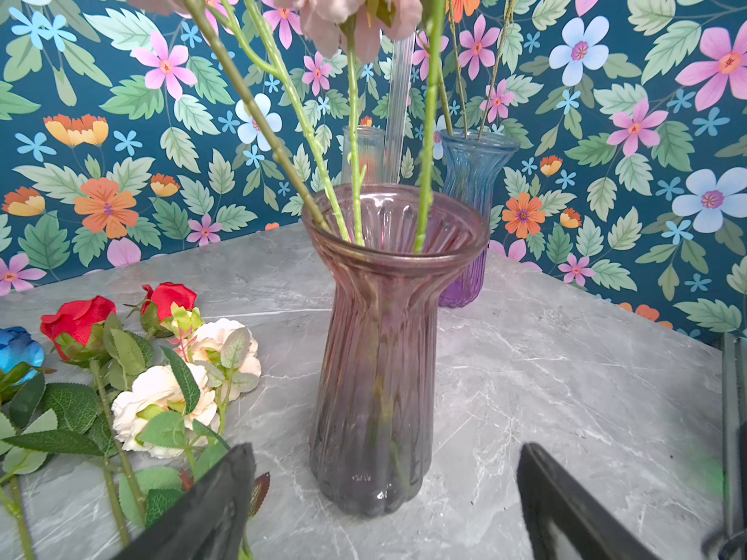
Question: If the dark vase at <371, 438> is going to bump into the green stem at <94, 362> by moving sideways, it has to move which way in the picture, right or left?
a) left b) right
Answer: a

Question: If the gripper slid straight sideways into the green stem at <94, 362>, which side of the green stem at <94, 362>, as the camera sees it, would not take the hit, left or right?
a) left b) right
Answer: a

